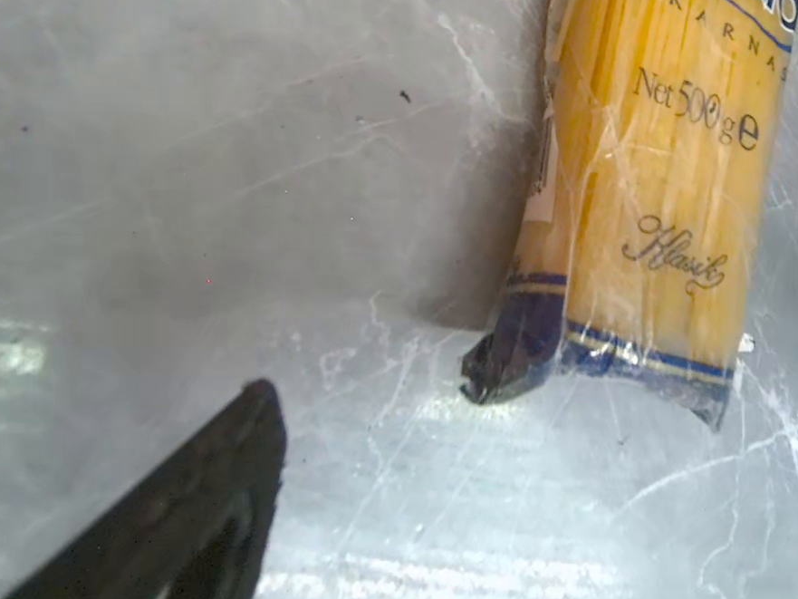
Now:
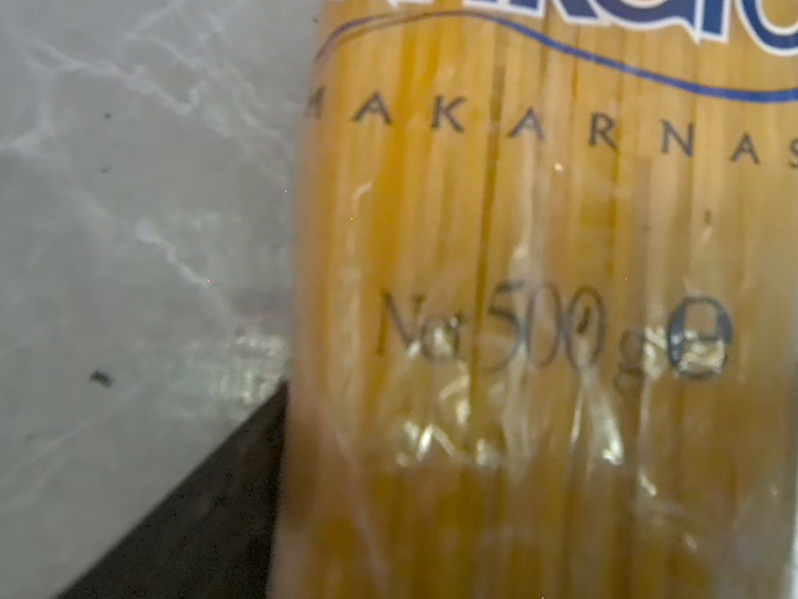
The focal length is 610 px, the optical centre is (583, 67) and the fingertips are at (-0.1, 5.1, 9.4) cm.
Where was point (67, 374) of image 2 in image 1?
[386, 87]
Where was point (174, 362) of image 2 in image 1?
[446, 99]
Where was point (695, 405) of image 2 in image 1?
[743, 160]
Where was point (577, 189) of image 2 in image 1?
[716, 52]
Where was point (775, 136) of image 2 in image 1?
[779, 62]
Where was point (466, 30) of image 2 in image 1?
out of view
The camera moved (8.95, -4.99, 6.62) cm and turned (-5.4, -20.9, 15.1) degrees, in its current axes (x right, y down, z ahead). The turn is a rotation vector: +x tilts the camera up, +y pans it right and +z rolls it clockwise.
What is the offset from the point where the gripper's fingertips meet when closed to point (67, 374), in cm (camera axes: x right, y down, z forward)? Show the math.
Same point in image 1: (386, 87)
Lens distortion: small
Corrected for the turn = (386, 87) rotated by (5.4, 20.9, -15.1) degrees = (617, 50)
Shift in x = 617 - 67 = 550 px
Pixels from centre = 617 - 583 = 34 px
Depth = (focal length · move right - pixels from centre · move ahead) / shift = (610 · 8.95 - 34 · 6.62) / 550 = (5459.5 - 225.08) / 550 = 5234.42 / 550 = 9.5 cm
Right of the camera ≈ -8.1 cm
Down from the camera ≈ 4.5 cm
Offset = (right, down, depth) - fingertips = (-8.1, 4.5, 9.5) - (-0.1, 5.1, 9.4) = (-8.0, -0.6, 0.1) cm
Between the fingers? no
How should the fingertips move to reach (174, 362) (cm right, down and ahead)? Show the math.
Same point in image 1: (446, 99)
Lens distortion: small
Corrected for the turn = (446, 99) rotated by (5.4, 20.9, -15.1) degrees = (674, 46)
Shift in x = 674 - 174 = 500 px
Pixels from centre = 674 - 583 = 91 px
Depth = (focal length · move right - pixels from centre · move ahead) / shift = (610 · 8.95 - 91 · 6.62) / 500 = (5459.5 - 602.42) / 500 = 4857.08 / 500 = 9.7 cm
Right of the camera ≈ -6.5 cm
Down from the camera ≈ 4.4 cm
Offset = (right, down, depth) - fingertips = (-6.5, 4.4, 9.7) - (-0.1, 5.1, 9.4) = (-6.4, -0.7, 0.3) cm
Between the fingers? no
